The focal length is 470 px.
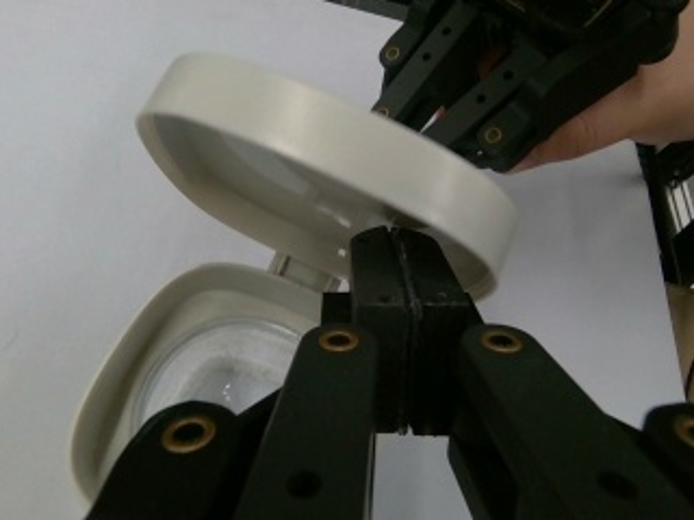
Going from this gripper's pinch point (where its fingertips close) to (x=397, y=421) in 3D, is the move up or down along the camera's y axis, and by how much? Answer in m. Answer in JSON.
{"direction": "down", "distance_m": 0.028}

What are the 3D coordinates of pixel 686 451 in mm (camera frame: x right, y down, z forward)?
(40, 22, 55)

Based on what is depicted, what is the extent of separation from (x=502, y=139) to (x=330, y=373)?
0.340ft

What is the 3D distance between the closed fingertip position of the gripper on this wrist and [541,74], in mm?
78

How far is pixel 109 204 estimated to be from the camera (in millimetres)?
249

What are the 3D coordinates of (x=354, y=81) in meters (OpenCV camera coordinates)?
(0.005, -0.123, 0.324)

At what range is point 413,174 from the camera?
8.2cm

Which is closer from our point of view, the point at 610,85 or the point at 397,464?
the point at 610,85

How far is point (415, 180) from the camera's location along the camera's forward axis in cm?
8.2

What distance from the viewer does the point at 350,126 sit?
0.079m

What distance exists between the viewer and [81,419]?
0.118 m

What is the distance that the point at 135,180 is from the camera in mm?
259

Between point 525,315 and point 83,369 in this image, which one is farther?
point 525,315

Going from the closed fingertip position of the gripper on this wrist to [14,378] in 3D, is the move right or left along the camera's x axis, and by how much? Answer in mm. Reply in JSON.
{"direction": "left", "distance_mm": 155}

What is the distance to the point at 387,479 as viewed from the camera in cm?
21.7

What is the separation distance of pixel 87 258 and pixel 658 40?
0.249 metres

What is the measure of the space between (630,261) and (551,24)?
218 mm

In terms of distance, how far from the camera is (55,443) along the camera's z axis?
0.644 ft

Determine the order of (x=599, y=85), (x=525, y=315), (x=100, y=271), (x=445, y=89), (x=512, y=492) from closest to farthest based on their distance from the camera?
(x=512, y=492) → (x=599, y=85) → (x=445, y=89) → (x=100, y=271) → (x=525, y=315)

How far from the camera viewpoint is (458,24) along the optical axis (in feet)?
0.511

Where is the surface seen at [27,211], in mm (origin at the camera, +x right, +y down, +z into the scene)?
(-165, -25, 239)

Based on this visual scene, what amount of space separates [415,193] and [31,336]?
0.209 meters

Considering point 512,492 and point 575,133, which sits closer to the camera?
point 512,492

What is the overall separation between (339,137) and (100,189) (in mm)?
218

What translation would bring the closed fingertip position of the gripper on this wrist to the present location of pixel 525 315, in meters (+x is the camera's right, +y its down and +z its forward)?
(0.094, 0.030, 0.159)

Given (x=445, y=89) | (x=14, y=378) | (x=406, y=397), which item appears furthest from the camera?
(x=14, y=378)

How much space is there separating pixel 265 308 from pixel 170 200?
0.437ft
